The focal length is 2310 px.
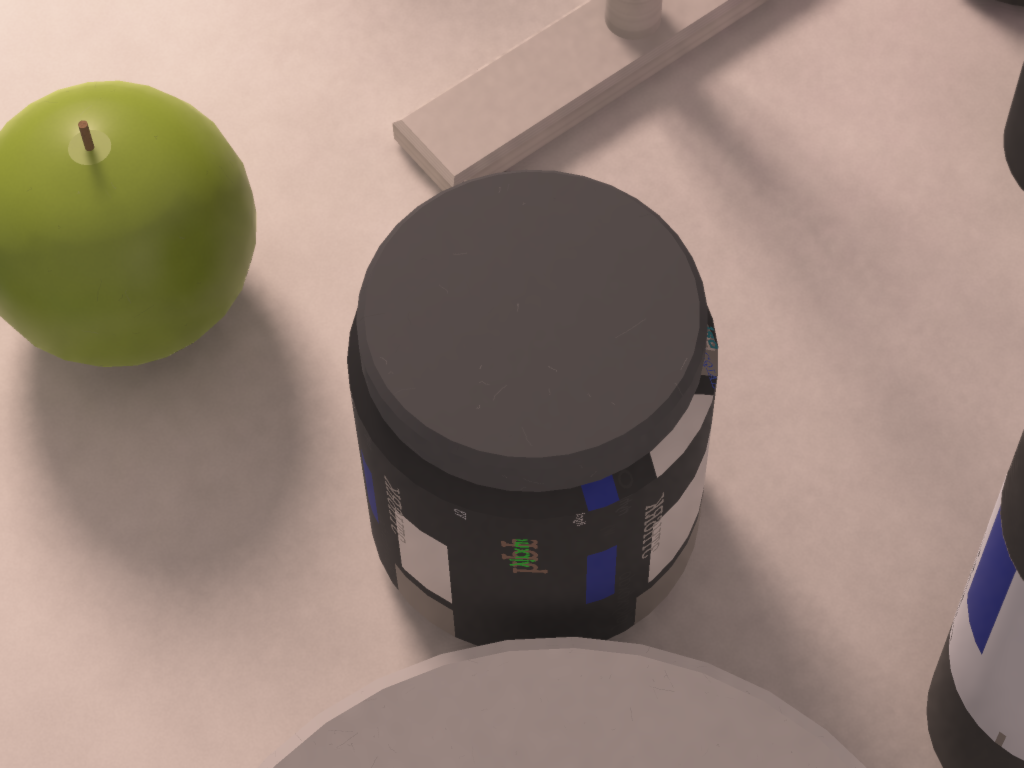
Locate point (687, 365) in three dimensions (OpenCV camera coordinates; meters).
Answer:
(0.040, -0.004, 0.533)

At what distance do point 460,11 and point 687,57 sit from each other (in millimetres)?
72

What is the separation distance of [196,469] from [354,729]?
0.354 ft

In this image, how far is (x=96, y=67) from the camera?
0.71 m

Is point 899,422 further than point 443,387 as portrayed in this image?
Yes

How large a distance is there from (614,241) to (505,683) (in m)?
0.11

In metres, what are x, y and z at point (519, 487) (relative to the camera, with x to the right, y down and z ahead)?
(0.002, 0.024, 0.531)

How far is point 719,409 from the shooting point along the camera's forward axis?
648 mm

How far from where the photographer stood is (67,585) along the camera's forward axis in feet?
2.05

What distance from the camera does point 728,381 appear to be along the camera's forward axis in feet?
2.14

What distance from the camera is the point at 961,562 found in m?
0.62

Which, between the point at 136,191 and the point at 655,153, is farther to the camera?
the point at 655,153

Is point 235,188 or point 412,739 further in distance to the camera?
point 235,188

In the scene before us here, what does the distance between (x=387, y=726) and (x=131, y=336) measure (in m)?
0.13

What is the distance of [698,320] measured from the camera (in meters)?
0.54

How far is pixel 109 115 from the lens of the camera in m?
0.61

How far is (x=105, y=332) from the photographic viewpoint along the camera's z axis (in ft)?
2.01
